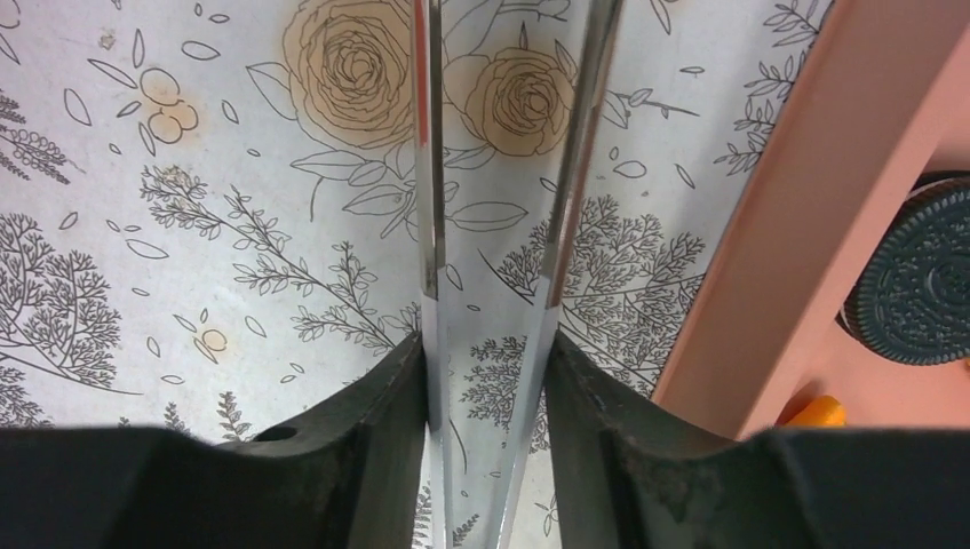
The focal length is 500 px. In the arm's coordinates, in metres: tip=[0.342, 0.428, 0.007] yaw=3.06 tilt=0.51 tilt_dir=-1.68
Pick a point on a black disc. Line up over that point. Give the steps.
Black disc: at (907, 303)
Spot straight below the gripper: (487, 338)
Offset right in the picture ≈ 0.097 m
Offset up in the picture ≈ 0.025 m
Picture right, in the arm's axes = (cos(yaw), sin(yaw)) = (cos(3.06), sin(3.06)) = (-0.997, 0.082)
Picture up, in the arm's axes = (-sin(yaw), cos(yaw)) = (-0.082, -0.997)
Move = offset right × picture right + offset up × picture up = 0.097 × (-0.997, 0.082) + 0.025 × (-0.082, -0.997) = (-0.099, -0.017) m
New position = tip + move = (0.342, 0.428) + (-0.099, -0.017) = (0.243, 0.411) m
Distance to move = √((-0.099)² + (-0.017)²) = 0.100 m
Lined up already (within 0.02 m)? 0.100 ≥ 0.02, so no
